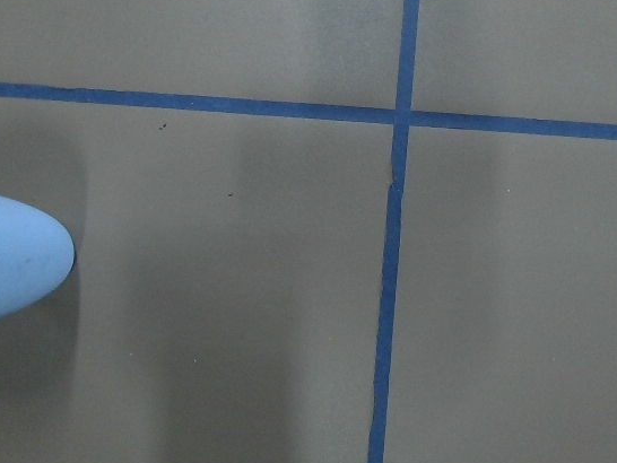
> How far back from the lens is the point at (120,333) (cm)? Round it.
Roughly 35 cm
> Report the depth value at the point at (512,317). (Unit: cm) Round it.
Roughly 34 cm
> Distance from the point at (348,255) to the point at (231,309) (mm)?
Roughly 86 mm
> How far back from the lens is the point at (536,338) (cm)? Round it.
Roughly 34 cm
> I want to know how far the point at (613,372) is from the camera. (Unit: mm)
Roughly 333 mm
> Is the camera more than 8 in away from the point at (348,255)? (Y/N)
Y
